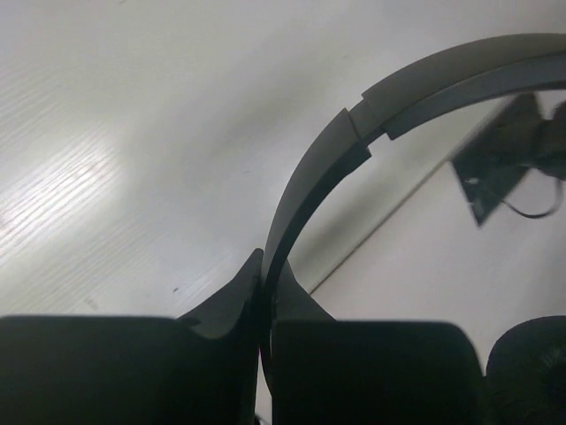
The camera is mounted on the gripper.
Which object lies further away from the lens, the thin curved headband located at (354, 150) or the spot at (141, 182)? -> The spot at (141, 182).
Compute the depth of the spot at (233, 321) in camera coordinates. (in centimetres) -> Around 7.4cm.
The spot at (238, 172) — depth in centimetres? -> Around 36.7cm.
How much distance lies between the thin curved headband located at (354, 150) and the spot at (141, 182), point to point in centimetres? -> Around 29.4cm.
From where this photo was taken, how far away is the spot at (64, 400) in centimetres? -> Around 2.9cm.
